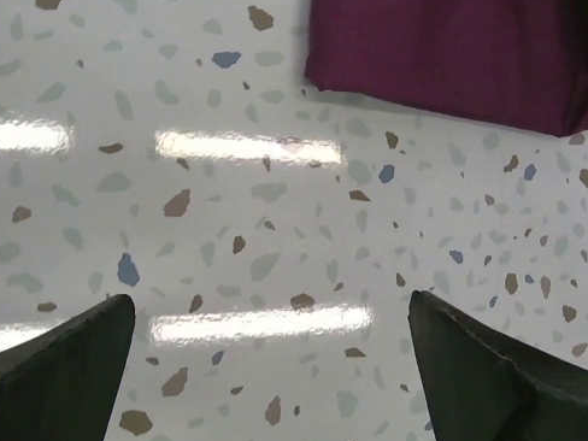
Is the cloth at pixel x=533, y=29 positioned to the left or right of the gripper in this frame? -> right
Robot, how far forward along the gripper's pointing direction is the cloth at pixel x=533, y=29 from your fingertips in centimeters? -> 28.7 cm
